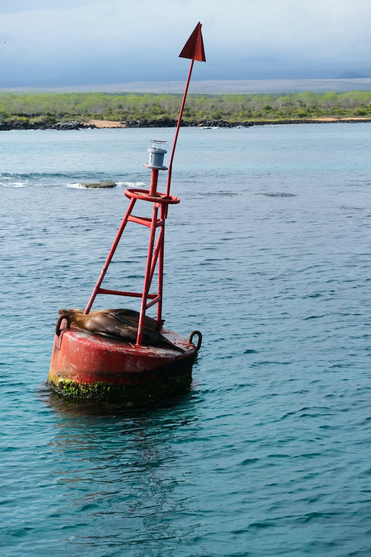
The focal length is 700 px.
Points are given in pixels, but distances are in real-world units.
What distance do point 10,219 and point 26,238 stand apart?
5412 millimetres

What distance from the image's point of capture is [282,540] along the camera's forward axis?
26.2 feet

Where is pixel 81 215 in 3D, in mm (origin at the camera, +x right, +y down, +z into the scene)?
(-4902, -2973, 33156)

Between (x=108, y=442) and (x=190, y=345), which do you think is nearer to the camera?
(x=108, y=442)

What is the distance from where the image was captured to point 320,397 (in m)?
11.8

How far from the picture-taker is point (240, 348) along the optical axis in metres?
14.1

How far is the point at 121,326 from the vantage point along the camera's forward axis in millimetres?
11508

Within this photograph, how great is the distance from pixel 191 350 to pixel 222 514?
3.78 meters

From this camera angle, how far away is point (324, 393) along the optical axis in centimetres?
1195

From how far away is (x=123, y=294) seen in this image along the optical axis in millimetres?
12312

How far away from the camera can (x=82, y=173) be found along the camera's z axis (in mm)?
53469

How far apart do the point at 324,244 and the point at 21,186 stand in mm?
25734

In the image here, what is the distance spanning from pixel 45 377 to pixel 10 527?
4721mm

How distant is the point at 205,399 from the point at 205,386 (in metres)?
0.59

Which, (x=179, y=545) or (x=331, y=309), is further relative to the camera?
(x=331, y=309)

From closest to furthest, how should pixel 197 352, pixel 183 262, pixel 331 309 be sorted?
1. pixel 197 352
2. pixel 331 309
3. pixel 183 262

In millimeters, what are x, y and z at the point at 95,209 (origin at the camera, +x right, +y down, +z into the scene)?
(-4510, -3450, 35156)

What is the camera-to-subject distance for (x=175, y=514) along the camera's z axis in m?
8.49

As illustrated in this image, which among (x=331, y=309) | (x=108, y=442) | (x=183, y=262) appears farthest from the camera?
(x=183, y=262)

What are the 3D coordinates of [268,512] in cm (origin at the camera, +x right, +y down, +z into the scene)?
(101, 283, 851)

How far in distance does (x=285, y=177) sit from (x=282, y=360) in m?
38.2

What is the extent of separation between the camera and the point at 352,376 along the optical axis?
12.6m

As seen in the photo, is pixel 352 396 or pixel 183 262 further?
pixel 183 262
